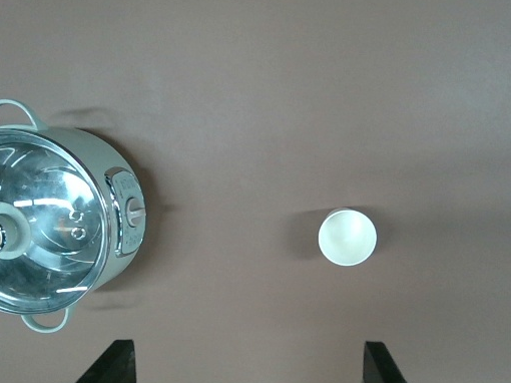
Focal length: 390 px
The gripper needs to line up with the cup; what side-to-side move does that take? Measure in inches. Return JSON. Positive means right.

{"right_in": 4.4}

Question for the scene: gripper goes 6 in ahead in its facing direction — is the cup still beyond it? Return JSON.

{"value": true}

